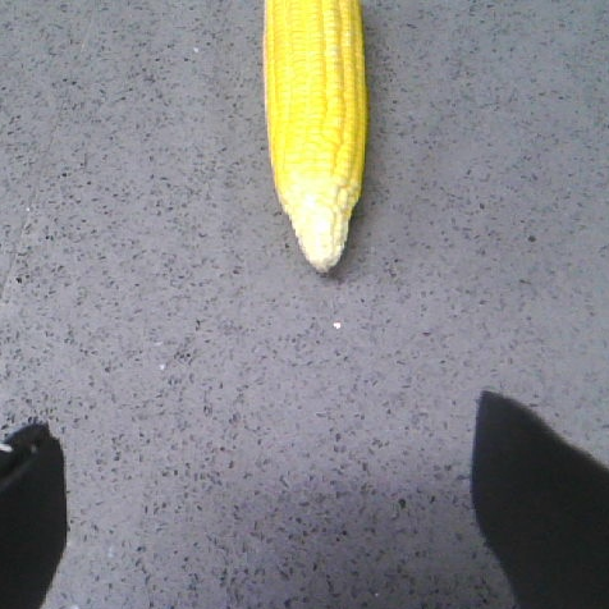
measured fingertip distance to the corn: 195 millimetres.
